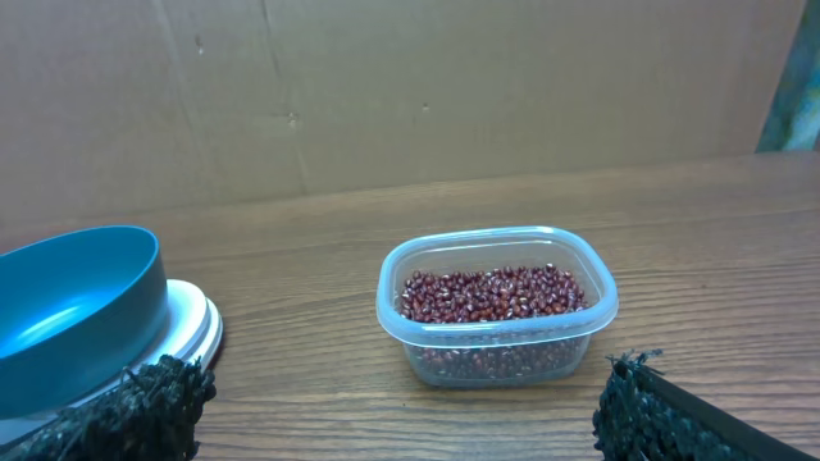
how far ahead of the gripper tips is the blue bowl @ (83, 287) along its axis
Report lengths in inches.
Roughly 9.3 in
Along the approach vector, what's the offset from the TCP to the white scale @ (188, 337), in inches?
Roughly 7.3 in
Sideways adjustment for the blue bowl, in inches?
Left: 11.3 in
